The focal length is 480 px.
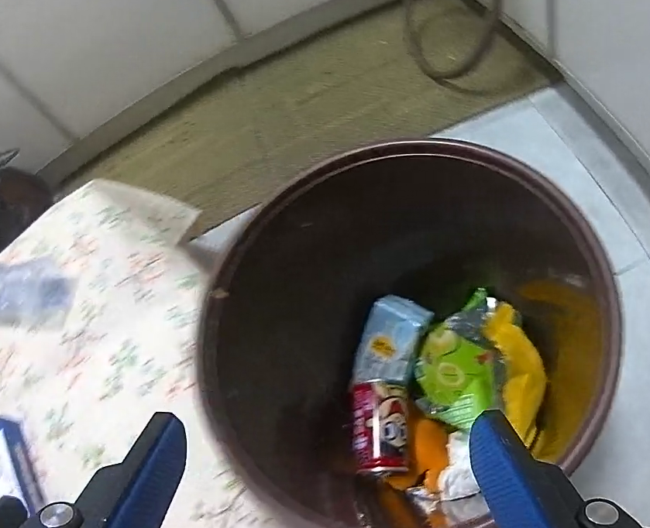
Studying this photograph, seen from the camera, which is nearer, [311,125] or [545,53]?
[545,53]

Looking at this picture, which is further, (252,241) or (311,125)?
(311,125)

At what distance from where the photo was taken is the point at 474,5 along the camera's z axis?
0.801 meters

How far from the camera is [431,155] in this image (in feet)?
1.017

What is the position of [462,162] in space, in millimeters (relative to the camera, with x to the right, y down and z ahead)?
(90, -67, 302)

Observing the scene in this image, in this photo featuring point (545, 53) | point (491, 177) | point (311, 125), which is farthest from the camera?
point (311, 125)

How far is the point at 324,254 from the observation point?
380 mm

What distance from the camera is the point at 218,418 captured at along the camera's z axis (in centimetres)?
26.7

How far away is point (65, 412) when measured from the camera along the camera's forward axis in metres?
0.347

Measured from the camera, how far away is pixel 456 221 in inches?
14.17

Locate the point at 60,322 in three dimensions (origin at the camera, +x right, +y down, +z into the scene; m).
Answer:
(-0.249, 0.052, 0.397)

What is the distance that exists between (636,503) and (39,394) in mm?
598

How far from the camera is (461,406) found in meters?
0.397

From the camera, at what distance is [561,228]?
10.38 inches

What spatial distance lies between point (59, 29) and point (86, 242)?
51.6 centimetres

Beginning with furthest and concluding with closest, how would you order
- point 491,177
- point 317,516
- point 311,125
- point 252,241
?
point 311,125, point 252,241, point 491,177, point 317,516

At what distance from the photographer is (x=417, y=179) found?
0.332 meters

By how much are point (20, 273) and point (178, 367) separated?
236mm

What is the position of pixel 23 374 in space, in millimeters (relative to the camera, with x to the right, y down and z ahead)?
(-291, 102, 385)

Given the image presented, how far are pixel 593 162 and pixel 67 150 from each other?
96.9cm

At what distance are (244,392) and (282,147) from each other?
0.534m

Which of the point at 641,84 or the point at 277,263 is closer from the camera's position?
the point at 277,263

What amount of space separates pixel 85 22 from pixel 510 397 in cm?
84.9
